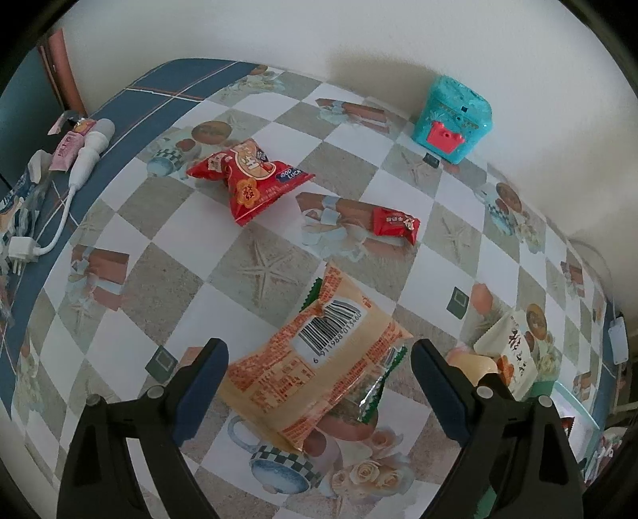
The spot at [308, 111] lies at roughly 255 mm from the camera.
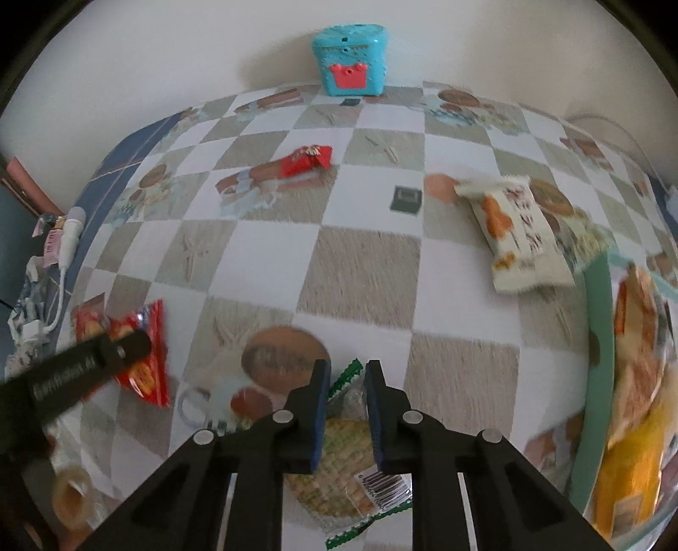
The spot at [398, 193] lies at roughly 174 mm from the camera.
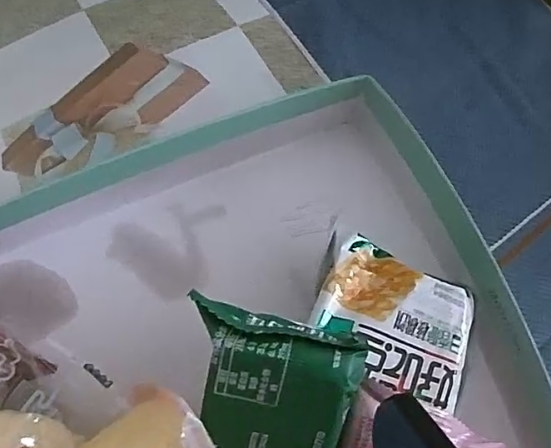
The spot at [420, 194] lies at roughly 211 mm from the camera.
